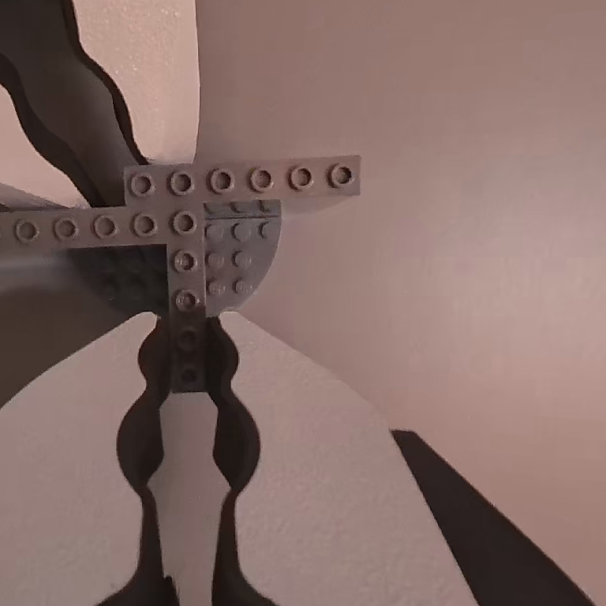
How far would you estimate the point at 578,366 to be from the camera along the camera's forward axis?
8.46 inches

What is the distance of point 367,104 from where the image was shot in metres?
0.198

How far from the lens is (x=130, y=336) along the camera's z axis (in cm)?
11.4

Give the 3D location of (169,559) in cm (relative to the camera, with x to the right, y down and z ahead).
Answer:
(-4.4, 8.5, 19.6)

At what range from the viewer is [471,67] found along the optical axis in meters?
0.203

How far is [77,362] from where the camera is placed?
0.343ft

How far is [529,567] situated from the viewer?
3.05 inches

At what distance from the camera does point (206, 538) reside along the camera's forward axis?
0.198 meters

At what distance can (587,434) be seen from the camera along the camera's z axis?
217 mm

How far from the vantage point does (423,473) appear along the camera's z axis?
90mm
